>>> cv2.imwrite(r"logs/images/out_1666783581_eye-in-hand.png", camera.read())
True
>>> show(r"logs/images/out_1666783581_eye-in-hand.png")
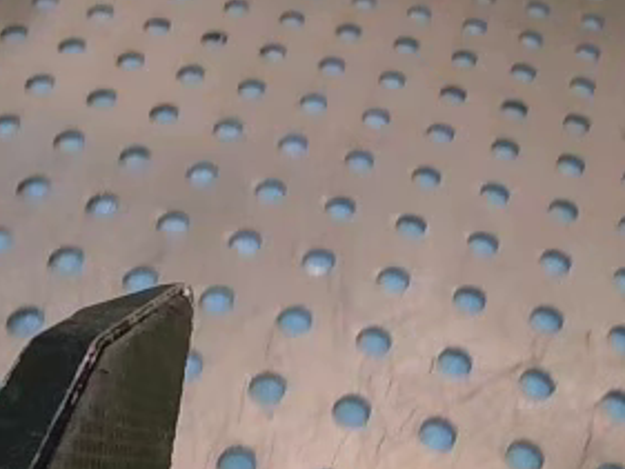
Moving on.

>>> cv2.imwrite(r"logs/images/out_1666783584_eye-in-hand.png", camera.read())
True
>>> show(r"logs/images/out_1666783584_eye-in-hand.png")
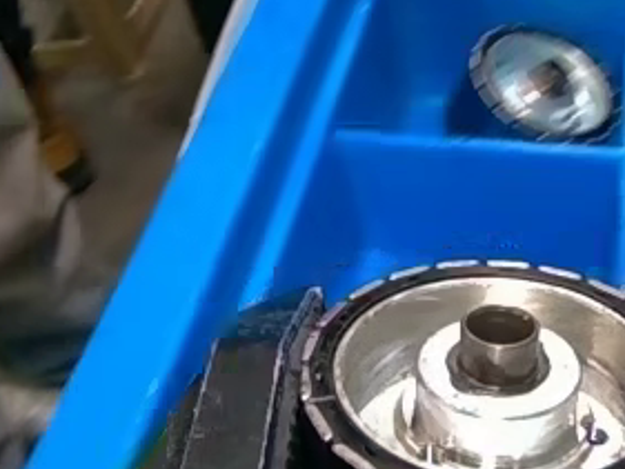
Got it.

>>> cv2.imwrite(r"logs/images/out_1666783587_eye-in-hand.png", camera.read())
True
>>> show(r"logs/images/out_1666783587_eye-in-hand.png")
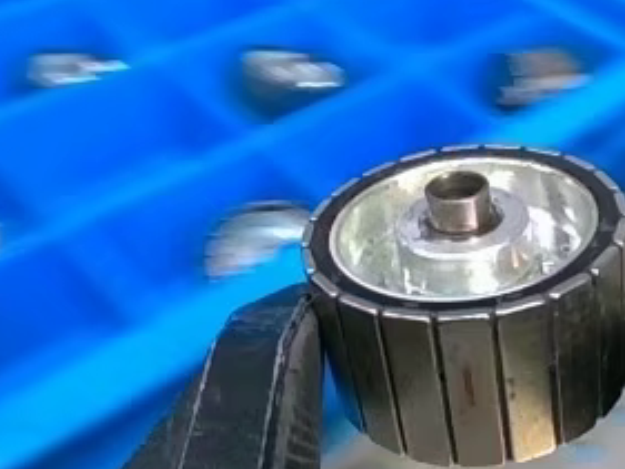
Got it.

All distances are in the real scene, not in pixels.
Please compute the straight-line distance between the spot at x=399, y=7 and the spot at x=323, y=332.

They're about 8 in apart.

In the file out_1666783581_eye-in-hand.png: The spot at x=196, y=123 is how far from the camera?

Depth: 8 in.

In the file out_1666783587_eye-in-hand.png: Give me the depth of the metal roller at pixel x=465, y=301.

Maybe 3 in.

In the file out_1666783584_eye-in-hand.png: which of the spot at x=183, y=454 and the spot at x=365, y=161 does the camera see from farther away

Probably the spot at x=365, y=161.

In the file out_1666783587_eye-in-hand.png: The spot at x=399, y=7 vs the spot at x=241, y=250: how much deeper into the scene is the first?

The spot at x=399, y=7 is 3 in farther back.

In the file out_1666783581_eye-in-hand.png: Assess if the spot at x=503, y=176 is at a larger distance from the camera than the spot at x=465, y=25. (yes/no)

No

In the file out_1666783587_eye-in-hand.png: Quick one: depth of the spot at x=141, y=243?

Looks like 8 in.

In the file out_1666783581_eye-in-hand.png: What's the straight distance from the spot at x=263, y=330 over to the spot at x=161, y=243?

1 in or so.

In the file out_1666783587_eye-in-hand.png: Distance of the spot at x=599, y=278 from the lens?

The camera is 3 in from the spot at x=599, y=278.

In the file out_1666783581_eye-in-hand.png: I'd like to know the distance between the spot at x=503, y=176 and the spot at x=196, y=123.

3 in

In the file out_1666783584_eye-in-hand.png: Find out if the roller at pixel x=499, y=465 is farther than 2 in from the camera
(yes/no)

Yes

